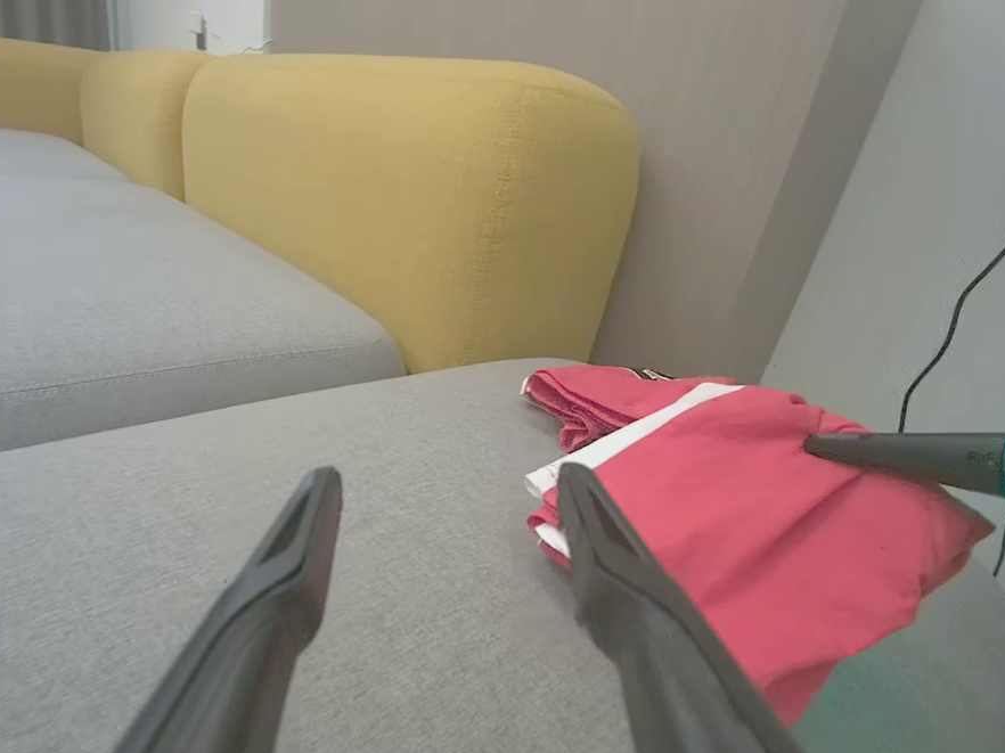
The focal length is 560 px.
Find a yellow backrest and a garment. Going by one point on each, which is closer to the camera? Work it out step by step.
Yellow backrest: pixel (427, 178), depth ≈ 72.3 cm
Garment: pixel (807, 545), depth ≈ 24.7 cm
Comparison: 24.7 < 72.3
Closer: garment
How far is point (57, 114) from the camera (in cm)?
217.3
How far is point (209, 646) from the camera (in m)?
0.068
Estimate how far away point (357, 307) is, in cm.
81.0
